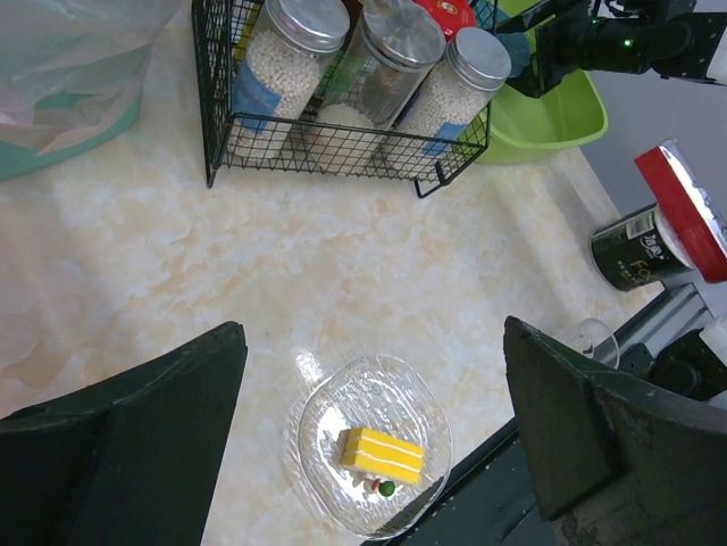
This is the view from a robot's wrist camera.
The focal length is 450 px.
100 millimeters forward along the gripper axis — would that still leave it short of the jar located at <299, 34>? Yes.
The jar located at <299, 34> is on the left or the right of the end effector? Left.
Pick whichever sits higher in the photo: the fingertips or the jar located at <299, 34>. The jar located at <299, 34>.
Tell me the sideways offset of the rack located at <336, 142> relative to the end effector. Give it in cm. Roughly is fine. 3 centimeters left.
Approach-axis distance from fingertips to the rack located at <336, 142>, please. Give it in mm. Around 263 millimeters.
